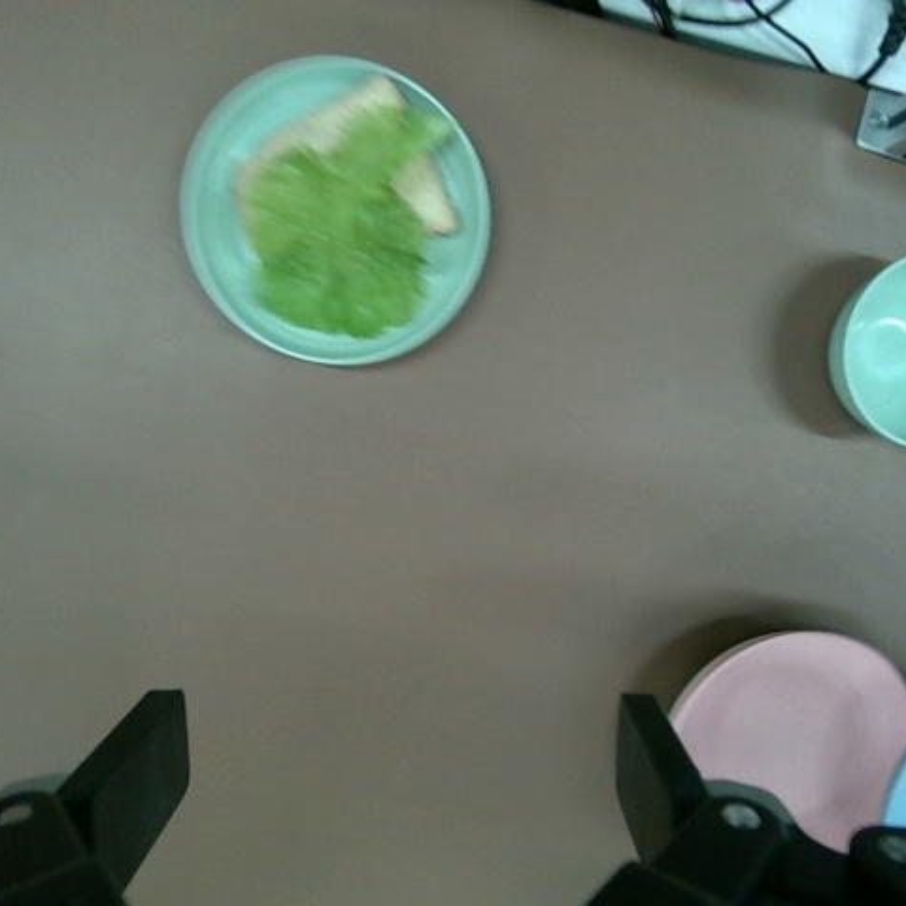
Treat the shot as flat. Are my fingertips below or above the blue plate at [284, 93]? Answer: In the shot, the fingertips are below the blue plate at [284, 93].
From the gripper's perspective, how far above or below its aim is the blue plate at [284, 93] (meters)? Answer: Move 0.276 m up.
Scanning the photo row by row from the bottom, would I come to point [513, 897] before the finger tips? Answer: Yes.
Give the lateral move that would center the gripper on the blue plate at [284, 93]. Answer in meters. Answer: Just about 0.098 m to the left.
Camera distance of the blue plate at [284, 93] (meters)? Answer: Its depth is about 0.479 m.
